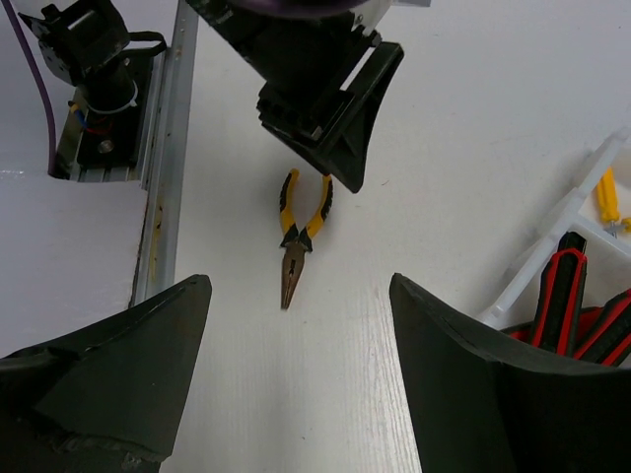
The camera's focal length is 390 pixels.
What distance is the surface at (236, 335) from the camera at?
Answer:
roughly 378 millimetres
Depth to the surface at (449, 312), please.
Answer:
roughly 105 millimetres
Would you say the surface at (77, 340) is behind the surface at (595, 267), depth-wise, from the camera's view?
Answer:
nope
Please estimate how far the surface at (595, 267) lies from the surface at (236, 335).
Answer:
roughly 337 millimetres
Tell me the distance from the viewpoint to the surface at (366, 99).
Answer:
roughly 281 millimetres
